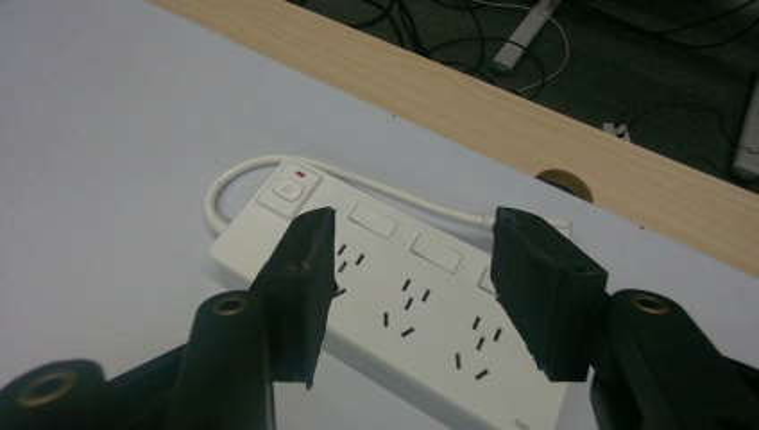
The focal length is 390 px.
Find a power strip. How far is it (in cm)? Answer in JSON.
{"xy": [423, 332], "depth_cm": 21.2}
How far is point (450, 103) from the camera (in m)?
0.358
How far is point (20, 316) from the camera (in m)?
0.236
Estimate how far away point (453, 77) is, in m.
0.373
